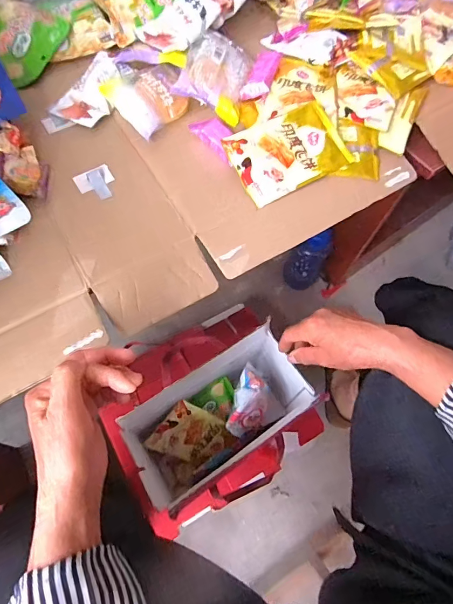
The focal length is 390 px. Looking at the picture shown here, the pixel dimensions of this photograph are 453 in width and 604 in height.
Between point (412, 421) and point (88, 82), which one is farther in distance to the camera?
point (88, 82)

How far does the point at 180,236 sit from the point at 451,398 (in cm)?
33.9

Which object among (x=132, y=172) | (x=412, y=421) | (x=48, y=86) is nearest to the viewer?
(x=412, y=421)

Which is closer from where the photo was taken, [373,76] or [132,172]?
[132,172]

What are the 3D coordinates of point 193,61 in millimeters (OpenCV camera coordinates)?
(-46, -336, 540)

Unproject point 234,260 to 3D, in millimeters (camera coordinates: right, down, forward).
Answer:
(10, -51, 477)

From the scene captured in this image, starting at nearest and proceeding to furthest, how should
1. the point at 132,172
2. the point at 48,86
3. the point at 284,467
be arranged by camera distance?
the point at 132,172, the point at 48,86, the point at 284,467

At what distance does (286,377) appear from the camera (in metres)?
0.666

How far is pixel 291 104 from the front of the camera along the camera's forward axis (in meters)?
0.546

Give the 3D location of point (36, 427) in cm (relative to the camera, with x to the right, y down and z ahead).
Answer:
(-14.6, 9.6, 29.7)

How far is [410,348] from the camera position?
385mm

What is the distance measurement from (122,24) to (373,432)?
0.686 m

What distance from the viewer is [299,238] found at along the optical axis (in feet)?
1.634

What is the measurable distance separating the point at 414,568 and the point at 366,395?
0.192m

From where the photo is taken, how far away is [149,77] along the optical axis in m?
0.526

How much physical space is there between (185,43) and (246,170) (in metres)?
0.224

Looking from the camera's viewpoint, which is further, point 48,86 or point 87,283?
point 48,86

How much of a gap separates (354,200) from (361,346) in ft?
0.711

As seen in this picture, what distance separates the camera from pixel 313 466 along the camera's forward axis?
0.830m

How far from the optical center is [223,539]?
2.472ft

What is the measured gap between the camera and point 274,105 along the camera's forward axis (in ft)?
1.795

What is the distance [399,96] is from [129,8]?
419 millimetres

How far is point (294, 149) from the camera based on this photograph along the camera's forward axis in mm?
519
